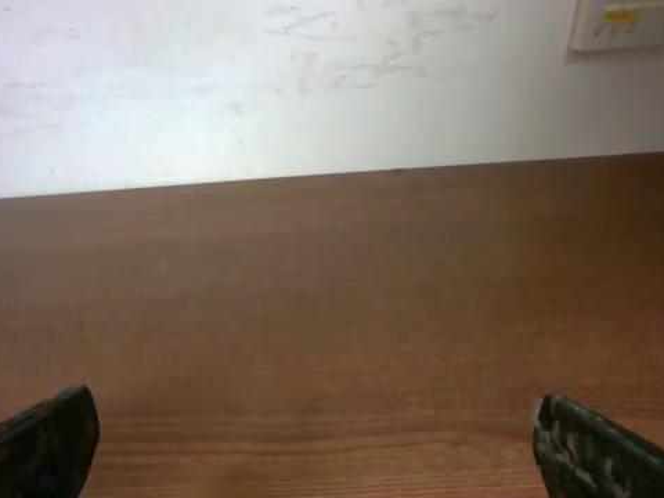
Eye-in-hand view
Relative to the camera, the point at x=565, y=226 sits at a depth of 48.2cm.
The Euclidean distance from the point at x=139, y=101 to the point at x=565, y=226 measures 52.7cm.
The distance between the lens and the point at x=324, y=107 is 58.3cm.
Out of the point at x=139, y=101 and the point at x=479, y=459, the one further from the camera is the point at x=139, y=101.
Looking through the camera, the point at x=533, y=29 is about 54.6cm away.
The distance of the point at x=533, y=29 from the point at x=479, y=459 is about 50.6cm.
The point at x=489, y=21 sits 53.9cm from the camera.
